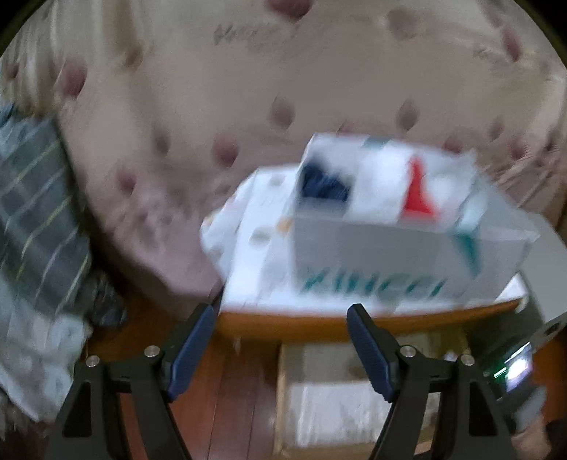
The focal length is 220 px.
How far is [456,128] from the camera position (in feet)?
1.276

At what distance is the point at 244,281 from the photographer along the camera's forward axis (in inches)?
10.39

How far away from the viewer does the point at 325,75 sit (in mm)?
378

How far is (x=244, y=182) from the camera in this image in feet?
1.696

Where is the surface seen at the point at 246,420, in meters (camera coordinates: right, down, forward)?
(-0.107, 0.550, 0.471)

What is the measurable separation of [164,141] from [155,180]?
0.110 meters

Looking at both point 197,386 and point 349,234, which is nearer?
point 349,234

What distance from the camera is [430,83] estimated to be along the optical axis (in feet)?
1.101

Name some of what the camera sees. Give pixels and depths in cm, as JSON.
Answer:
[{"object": "white cardboard box", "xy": [393, 255], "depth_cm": 18.8}, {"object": "beige leaf-printed cloth", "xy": [247, 84], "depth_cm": 40.0}]

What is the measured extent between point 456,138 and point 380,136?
0.219 meters

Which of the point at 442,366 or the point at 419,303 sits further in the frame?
the point at 419,303

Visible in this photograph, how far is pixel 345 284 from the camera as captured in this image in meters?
0.223

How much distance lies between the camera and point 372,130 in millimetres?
446

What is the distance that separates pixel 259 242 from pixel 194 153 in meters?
0.310

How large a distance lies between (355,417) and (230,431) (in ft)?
1.345

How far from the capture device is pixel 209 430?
0.434m

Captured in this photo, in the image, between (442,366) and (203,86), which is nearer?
(442,366)

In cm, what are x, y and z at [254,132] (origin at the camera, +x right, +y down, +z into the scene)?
(-6.7, -22.8, 48.5)
